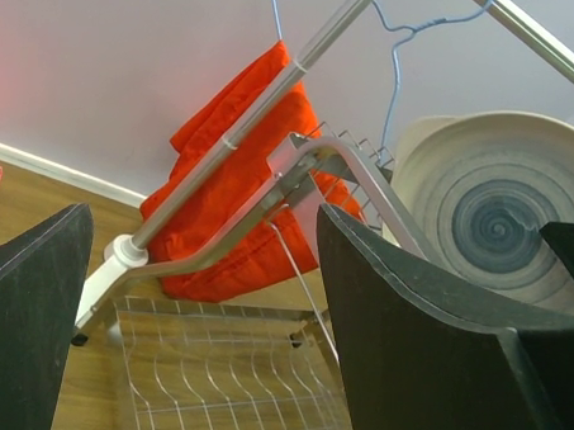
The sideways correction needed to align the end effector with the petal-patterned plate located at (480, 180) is 21.5 cm right.
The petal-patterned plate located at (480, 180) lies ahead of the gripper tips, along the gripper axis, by 15.9 cm.
